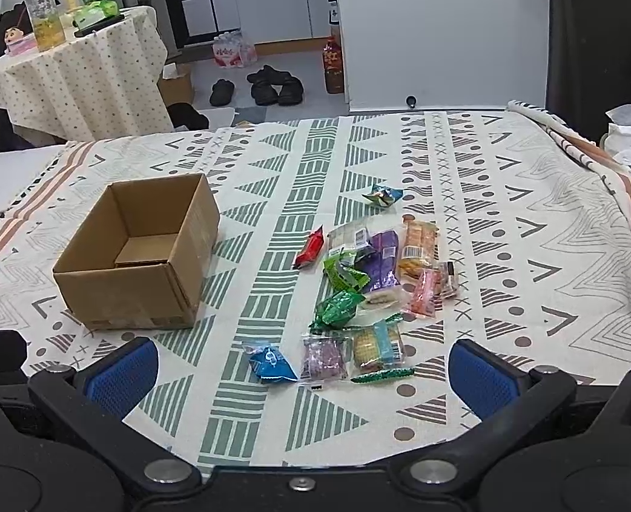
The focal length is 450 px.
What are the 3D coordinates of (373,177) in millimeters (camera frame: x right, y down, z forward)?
(93, -126, 712)

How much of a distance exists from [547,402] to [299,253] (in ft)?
1.647

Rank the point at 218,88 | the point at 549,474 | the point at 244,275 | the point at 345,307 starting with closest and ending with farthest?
the point at 549,474 → the point at 345,307 → the point at 244,275 → the point at 218,88

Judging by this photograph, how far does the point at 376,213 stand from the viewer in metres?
0.635

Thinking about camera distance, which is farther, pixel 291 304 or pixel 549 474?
pixel 291 304

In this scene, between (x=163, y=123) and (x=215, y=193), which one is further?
(x=163, y=123)

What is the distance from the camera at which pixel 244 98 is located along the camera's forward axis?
2261 millimetres

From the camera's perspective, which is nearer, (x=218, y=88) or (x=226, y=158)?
(x=226, y=158)

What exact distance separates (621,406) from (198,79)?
2.873m

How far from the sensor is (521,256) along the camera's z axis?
20.66 inches

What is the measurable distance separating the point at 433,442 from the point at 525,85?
1.721m

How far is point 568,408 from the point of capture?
7.8 cm

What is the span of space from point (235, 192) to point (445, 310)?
408 millimetres

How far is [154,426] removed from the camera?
418 mm

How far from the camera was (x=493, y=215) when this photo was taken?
0.593 m

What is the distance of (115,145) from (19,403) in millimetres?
1010

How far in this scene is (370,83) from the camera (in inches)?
69.31

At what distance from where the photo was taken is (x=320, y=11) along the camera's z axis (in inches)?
103.33

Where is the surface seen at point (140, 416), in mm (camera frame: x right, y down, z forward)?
(-182, 171, 431)

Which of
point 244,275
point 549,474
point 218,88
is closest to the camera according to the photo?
point 549,474

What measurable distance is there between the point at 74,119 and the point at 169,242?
69.7 centimetres

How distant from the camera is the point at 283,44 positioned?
2809 mm

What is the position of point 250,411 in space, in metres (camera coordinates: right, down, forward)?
(-0.063, 0.152, 0.422)
